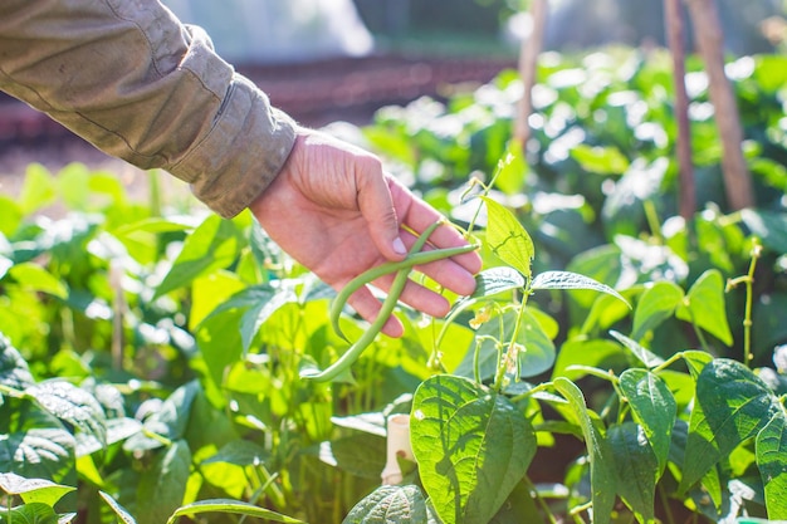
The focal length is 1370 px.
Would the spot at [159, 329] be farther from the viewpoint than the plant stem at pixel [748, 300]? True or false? True.
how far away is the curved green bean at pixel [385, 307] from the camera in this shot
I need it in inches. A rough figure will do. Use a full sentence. The z-distance from the camera to the curved green bean at pixel [385, 307] is 38 in.
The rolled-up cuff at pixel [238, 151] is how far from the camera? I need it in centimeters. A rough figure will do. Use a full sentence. The rolled-up cuff at pixel [238, 151] has a depth from the camera of 100 cm.
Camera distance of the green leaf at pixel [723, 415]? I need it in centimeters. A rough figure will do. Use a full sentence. The green leaf at pixel [723, 415] is at a depth of 91 cm.
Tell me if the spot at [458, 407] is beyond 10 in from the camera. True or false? True.
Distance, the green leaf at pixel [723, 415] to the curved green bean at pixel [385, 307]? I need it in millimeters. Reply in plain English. Straight-line distance, the green leaf at pixel [723, 415] to the curved green bean at pixel [385, 307]: 239 mm.
